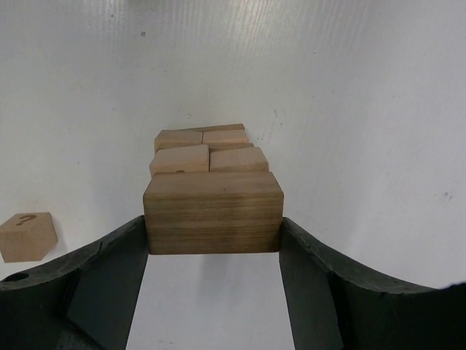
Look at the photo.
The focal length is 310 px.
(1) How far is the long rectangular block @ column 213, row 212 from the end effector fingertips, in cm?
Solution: My estimate: 1.9cm.
